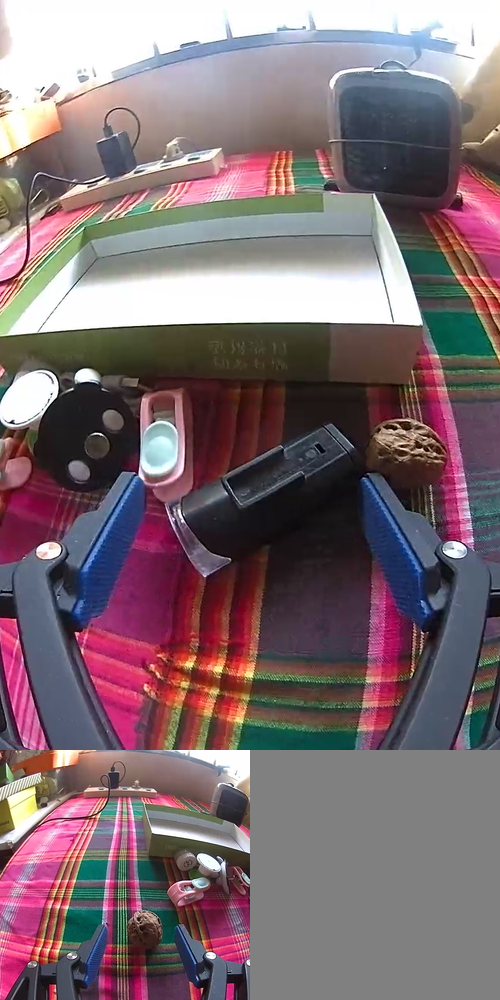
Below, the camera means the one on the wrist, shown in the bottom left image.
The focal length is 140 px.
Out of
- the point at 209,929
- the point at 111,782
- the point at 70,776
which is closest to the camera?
the point at 209,929

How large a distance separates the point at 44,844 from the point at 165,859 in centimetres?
20.7

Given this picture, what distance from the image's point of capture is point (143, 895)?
0.152 meters

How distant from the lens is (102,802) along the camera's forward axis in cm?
39.0

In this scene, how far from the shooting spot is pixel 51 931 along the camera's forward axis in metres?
0.118

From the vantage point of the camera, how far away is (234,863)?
0.631 feet

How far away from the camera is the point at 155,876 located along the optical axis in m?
0.173

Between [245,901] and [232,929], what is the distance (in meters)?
0.061

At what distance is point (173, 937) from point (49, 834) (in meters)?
0.275

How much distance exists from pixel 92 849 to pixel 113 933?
0.133 m

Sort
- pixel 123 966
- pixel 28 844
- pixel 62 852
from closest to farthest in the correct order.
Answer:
1. pixel 123 966
2. pixel 62 852
3. pixel 28 844

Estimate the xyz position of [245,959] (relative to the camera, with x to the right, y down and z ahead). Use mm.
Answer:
(126, 86, 91)

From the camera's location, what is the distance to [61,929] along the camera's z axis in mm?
121

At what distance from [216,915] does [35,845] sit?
0.988 feet

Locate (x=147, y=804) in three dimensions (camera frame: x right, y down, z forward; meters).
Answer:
(0.044, -0.150, 0.275)

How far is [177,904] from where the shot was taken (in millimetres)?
137

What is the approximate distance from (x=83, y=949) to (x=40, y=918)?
0.080 meters

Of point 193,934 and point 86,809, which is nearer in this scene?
point 193,934

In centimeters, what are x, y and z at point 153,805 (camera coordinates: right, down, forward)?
(5.6, -14.8, 27.6)

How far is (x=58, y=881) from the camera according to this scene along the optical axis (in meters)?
0.165

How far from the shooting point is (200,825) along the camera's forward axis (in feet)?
0.964

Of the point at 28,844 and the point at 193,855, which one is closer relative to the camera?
the point at 193,855
